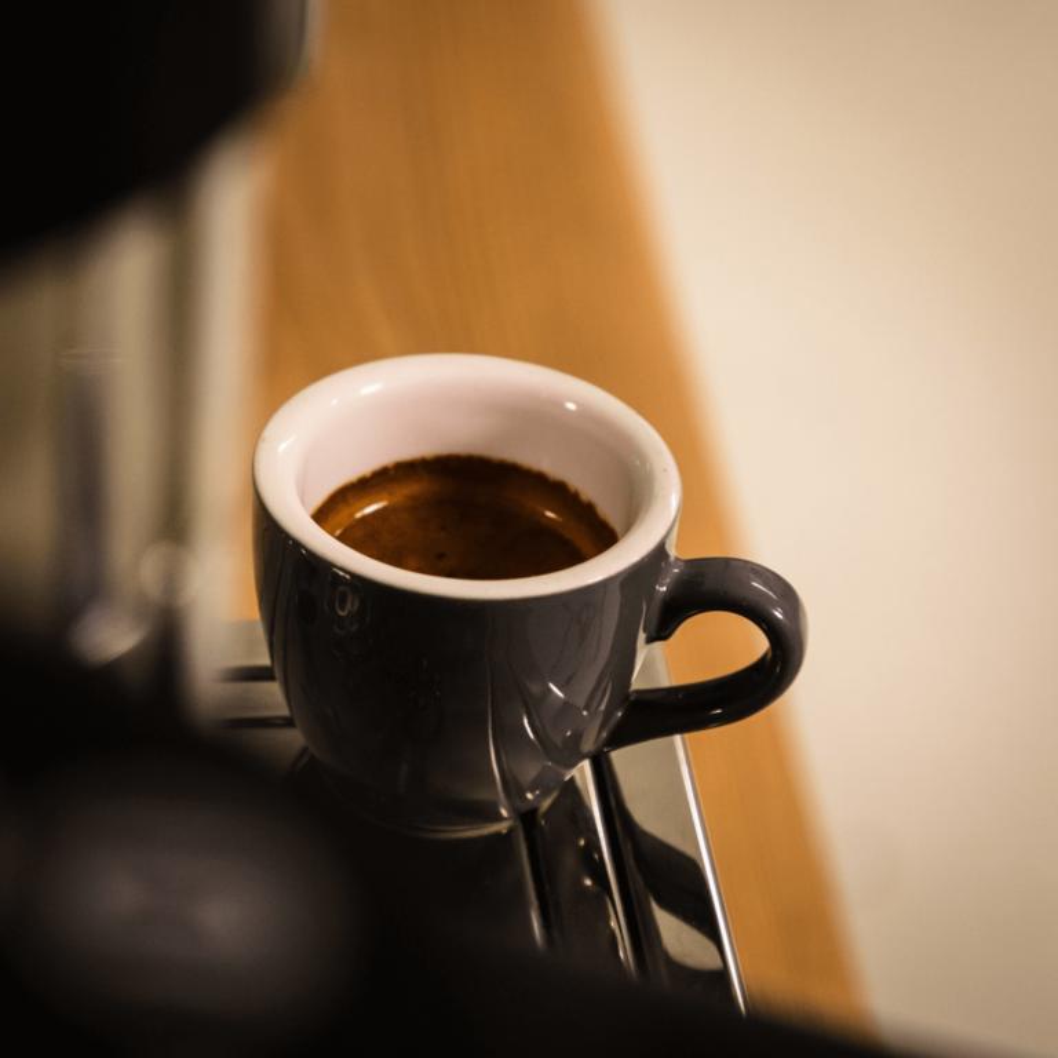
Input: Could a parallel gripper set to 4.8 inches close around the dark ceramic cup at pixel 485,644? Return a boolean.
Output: True
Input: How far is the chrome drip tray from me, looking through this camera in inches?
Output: 13 inches.
